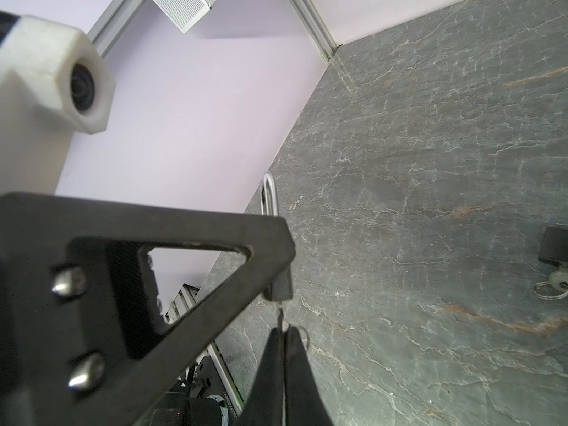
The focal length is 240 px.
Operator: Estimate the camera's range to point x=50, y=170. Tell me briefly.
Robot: Depth: 104 mm.
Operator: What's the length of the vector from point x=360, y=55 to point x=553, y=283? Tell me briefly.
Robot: It's about 524 mm.
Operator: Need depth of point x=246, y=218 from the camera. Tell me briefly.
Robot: The depth is 83 mm.
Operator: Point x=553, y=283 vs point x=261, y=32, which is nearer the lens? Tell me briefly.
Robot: point x=553, y=283
